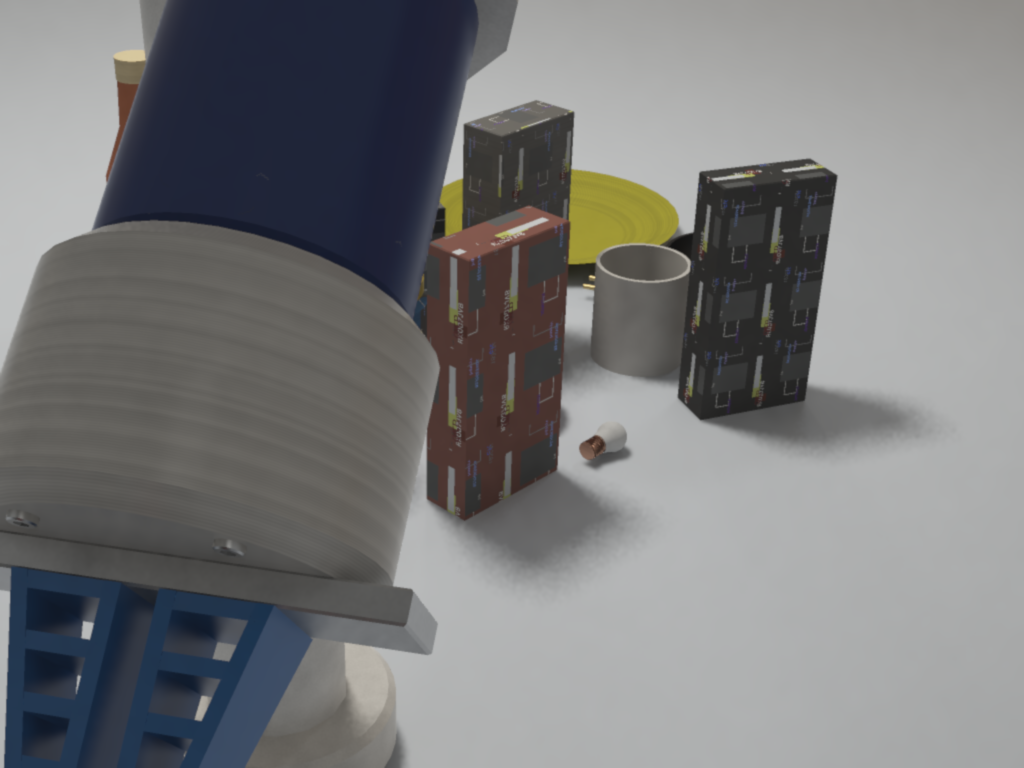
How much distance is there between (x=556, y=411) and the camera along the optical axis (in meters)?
0.997

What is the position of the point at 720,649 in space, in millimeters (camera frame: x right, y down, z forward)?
(123, 156, 856)

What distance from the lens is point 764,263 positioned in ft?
3.429

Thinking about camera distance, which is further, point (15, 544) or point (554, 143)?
point (554, 143)

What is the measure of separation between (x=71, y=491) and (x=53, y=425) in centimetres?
1.1

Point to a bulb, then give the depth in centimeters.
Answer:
(604, 440), 103.0 centimeters

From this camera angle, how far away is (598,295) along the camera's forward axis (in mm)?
1142

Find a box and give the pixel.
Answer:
(754, 286)

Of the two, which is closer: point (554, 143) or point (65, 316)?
point (65, 316)

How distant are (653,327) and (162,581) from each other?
3.015 feet

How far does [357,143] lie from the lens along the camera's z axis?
0.799 ft

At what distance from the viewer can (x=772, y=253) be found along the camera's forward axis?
41.09 inches

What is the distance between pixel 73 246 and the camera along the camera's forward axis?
230mm

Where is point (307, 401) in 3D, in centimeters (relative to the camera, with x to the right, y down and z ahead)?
(-3.1, 0.3, 22.0)

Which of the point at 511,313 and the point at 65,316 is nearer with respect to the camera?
the point at 65,316

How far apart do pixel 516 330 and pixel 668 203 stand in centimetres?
52.5

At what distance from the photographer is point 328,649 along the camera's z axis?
28.47 inches

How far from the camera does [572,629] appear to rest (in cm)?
86.8

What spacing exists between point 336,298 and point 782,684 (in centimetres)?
65.6
